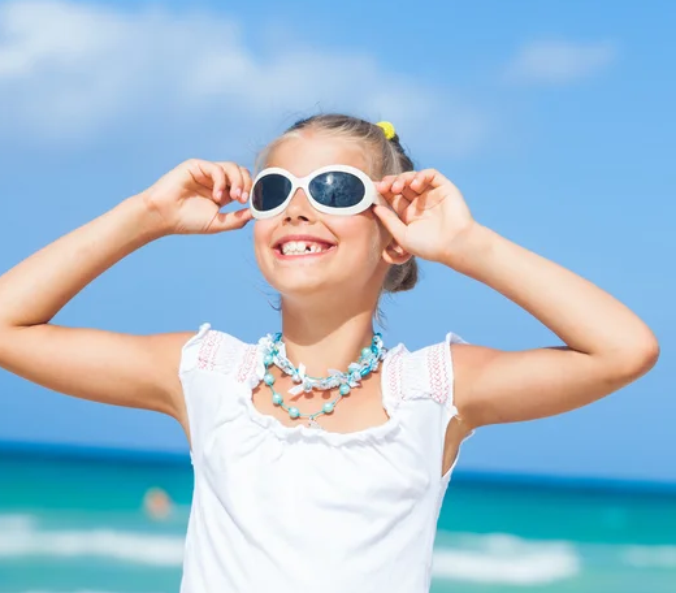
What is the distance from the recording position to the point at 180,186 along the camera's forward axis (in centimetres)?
284

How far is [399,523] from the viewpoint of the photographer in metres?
2.52

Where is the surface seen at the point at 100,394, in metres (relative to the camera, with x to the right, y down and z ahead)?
(-0.58, 0.24, 2.76)

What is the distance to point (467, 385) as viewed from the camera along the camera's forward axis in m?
2.64

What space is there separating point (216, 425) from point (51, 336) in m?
0.48

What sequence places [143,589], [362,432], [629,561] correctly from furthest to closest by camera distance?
1. [629,561]
2. [143,589]
3. [362,432]

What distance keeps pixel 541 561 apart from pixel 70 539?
18.5ft

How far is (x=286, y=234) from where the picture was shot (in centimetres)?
268

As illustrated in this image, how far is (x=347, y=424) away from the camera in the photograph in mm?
2649

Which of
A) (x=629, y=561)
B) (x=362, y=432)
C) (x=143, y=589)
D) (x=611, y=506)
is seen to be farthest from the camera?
(x=611, y=506)

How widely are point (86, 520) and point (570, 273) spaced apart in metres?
13.7

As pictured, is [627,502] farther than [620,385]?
Yes

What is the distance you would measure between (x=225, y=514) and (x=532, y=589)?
31.6ft

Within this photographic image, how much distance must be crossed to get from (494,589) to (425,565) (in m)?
9.09

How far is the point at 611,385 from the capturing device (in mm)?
2556

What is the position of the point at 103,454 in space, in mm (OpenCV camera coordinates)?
(-6861, 4618, 32981)

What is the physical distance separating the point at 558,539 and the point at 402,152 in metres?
13.7

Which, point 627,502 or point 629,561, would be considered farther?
point 627,502

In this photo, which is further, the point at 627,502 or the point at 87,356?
the point at 627,502

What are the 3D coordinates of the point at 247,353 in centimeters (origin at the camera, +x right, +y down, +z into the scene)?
(-23, 14, 281)

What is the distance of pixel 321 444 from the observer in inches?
101

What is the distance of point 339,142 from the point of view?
2.82 m

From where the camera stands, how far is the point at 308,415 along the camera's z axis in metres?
2.68
